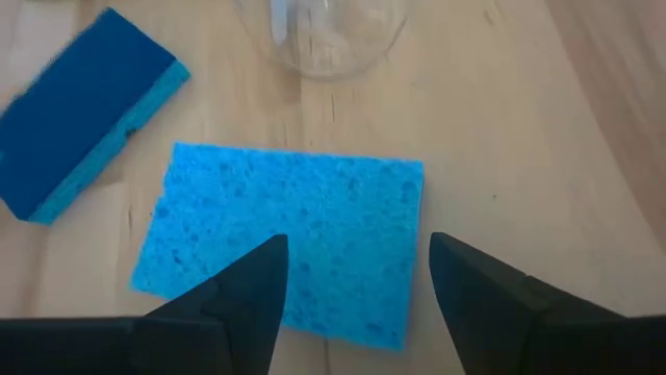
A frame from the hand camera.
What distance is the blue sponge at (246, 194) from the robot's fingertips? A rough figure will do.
5 centimeters
